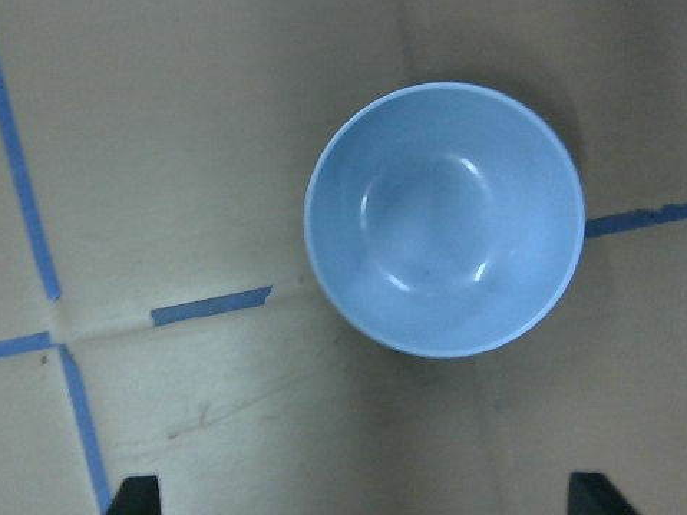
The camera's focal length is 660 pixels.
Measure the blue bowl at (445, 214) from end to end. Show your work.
Physical size ≈ 14.4 cm
Endpoints: (304, 220), (584, 220)
Apparent size = 584 - 304 = 280 px
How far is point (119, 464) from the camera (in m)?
0.446
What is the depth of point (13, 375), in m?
0.446
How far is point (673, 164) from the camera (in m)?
0.409
